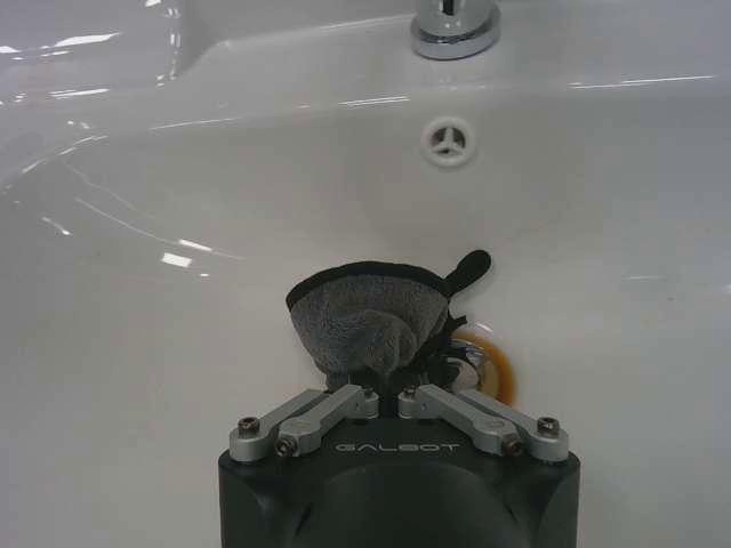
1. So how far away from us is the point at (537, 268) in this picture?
approximately 265 millimetres
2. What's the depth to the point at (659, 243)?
approximately 237 millimetres
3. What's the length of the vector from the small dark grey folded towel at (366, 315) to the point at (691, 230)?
approximately 176 millimetres
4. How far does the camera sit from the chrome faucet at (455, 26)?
approximately 237 millimetres
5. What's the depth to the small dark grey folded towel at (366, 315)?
approximately 206 millimetres
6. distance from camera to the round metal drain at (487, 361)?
approximately 265 millimetres
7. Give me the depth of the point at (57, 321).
approximately 317 millimetres
